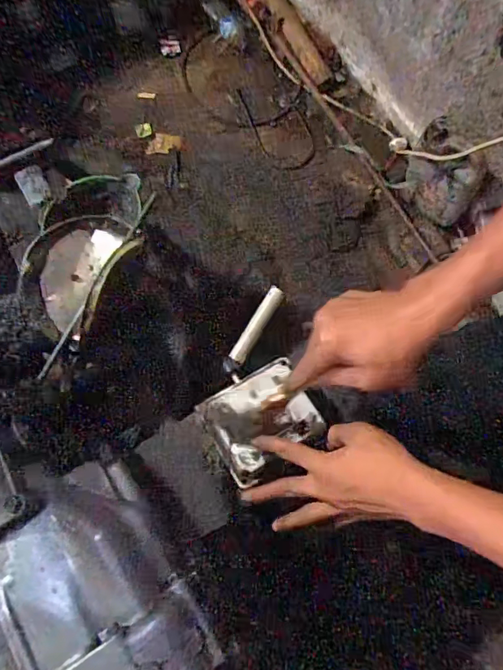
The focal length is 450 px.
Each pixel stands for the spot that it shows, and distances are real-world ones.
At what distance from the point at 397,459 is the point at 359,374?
0.269 feet

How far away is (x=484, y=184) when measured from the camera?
112.0 cm

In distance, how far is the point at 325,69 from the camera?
1403 mm

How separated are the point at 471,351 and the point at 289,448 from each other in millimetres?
218

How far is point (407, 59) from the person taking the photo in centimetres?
116.5

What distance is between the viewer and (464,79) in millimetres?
1035

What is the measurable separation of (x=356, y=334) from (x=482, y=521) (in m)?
0.17

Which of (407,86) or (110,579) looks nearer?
(110,579)

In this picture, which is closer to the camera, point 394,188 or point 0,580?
point 0,580

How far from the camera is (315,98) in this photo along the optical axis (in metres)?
1.39

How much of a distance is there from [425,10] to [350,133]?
0.36 m

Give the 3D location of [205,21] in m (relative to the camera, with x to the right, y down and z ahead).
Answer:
(-0.147, -0.999, 1.424)

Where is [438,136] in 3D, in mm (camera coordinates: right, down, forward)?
(441, -469, 1056)

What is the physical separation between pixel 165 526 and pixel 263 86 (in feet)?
4.72

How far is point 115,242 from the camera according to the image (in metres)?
0.52

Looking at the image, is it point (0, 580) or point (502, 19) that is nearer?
point (0, 580)

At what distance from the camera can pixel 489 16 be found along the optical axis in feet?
3.03

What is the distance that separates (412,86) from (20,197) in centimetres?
104.5

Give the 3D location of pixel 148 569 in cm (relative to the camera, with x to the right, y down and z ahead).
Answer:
(-9.2, 21.0, 40.0)

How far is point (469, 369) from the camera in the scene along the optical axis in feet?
1.56

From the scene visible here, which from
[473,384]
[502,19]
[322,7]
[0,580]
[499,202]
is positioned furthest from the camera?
[322,7]

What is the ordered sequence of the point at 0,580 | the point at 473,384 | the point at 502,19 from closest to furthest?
1. the point at 0,580
2. the point at 473,384
3. the point at 502,19

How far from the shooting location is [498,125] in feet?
3.31
